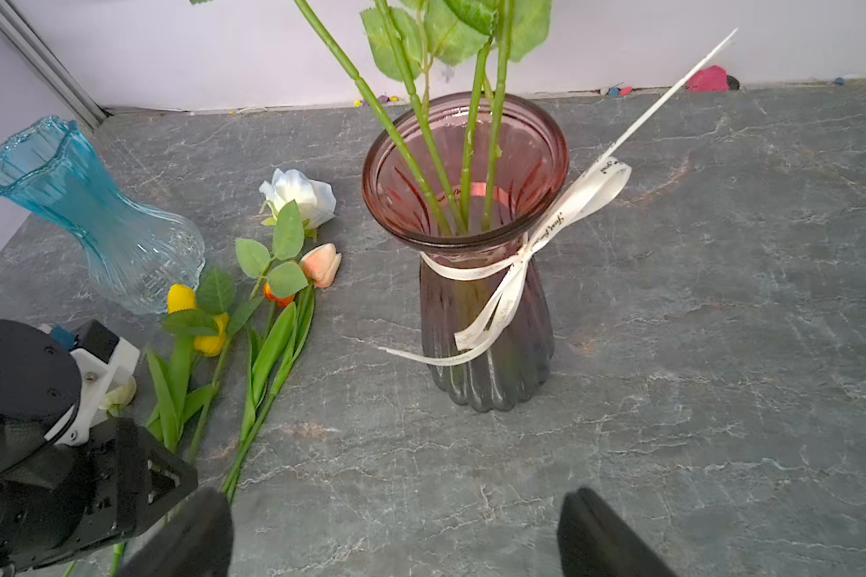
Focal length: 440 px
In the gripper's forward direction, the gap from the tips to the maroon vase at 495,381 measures 18.5 cm.
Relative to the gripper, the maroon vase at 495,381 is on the right.
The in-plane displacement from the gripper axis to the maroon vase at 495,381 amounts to 7.2 cm to the right and 12.1 cm down.
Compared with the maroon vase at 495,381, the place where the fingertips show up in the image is lower.
